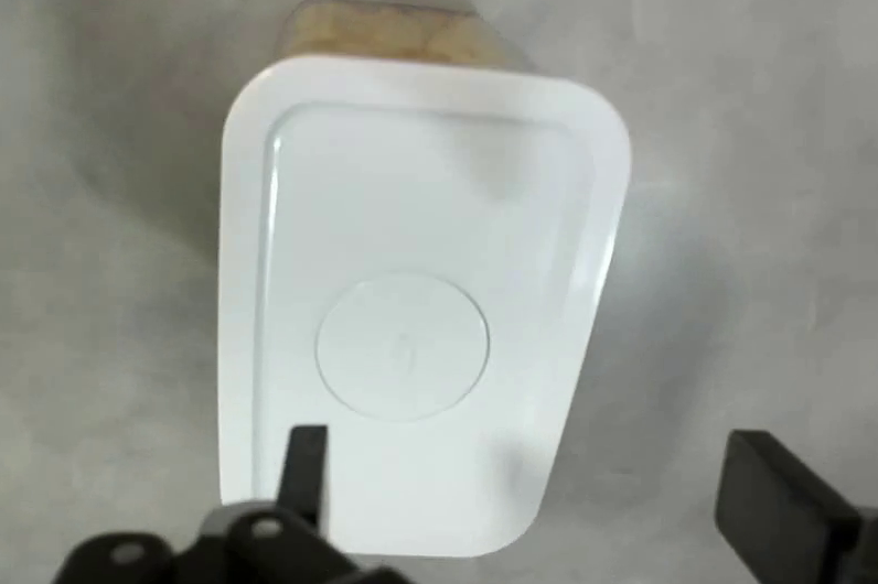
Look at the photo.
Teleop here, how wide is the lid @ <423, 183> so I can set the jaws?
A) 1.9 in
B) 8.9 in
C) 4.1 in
C
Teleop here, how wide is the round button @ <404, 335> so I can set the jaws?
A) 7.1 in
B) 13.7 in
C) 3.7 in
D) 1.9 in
D
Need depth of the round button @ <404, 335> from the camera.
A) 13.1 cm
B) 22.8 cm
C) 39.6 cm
B
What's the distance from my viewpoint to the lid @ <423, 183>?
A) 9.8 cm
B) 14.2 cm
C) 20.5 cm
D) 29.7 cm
C
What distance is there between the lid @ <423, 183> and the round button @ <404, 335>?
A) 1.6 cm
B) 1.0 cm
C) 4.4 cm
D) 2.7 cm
C
